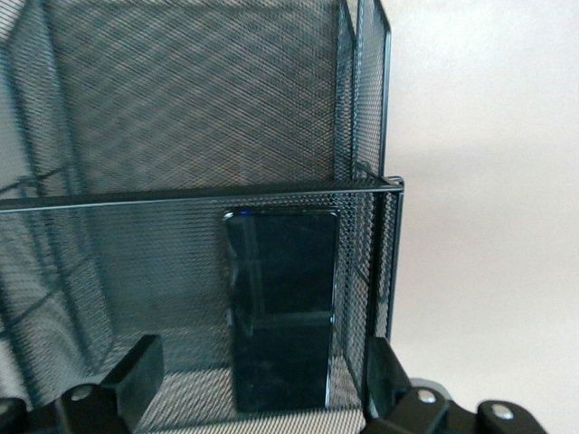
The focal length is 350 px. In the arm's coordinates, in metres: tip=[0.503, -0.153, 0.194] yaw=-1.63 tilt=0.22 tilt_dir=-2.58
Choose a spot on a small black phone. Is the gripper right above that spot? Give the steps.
Small black phone: pixel (282, 250)
Going straight down, the gripper lands at: (260, 282)
Gap right in the picture ≈ 0.014 m
Gap up in the picture ≈ 0.021 m
Picture right, in the arm's axes = (cos(yaw), sin(yaw)) = (cos(-1.63), sin(-1.63)) = (-0.059, -0.998)
Picture up, in the arm's axes = (-sin(yaw), cos(yaw)) = (0.998, -0.059)
Move = gap right × picture right + gap up × picture up = 0.014 × (-0.059, -0.998) + 0.021 × (0.998, -0.059) = (0.020, -0.015) m
Target = tip + move = (0.503, -0.153) + (0.020, -0.015) = (0.523, -0.168) m
Length of the move = √(0.020² + (-0.015)²) = 0.025 m
Lined up (within 0.02 m)? 0.025 ≥ 0.02, so no
